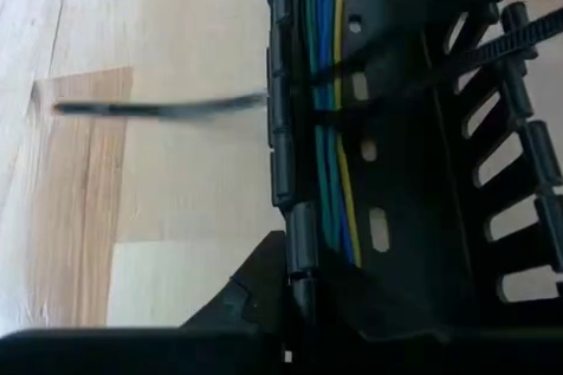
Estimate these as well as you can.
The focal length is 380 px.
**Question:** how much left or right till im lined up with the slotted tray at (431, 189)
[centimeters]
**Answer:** 4.0 cm to the right

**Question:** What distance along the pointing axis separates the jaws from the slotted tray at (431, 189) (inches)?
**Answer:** 0.2 in

